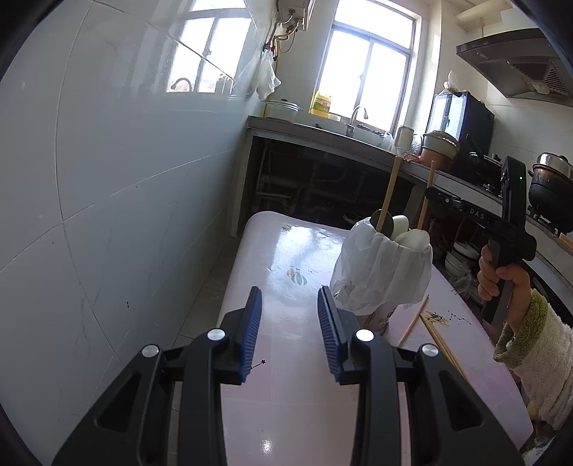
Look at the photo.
Q: Is the spot at (x=326, y=161) at a shallower depth than the pink table at (x=294, y=394)? Format: JSON
A: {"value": false}
Q: The spot at (x=144, y=115) closer than the spot at (x=261, y=183)? Format: JSON
A: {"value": true}
Q: Can you tell how far the tiled wall at (x=107, y=179) is from the camera in centimetres? Format: JSON
A: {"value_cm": 25.3}
Q: Of the utensil holder at (x=383, y=272) and the spot at (x=283, y=81), which one is farther from the camera? Format: JSON
A: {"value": "spot at (x=283, y=81)"}
Q: need distance the pink table at (x=294, y=394) to the utensil holder at (x=383, y=272)
(Unit: centimetres) Format: JSON
A: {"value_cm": 17.6}
Q: As seen in the photo, which lies farther from the camera: the spot at (x=337, y=386) or the spot at (x=332, y=314)? Format: JSON
A: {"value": "spot at (x=337, y=386)"}
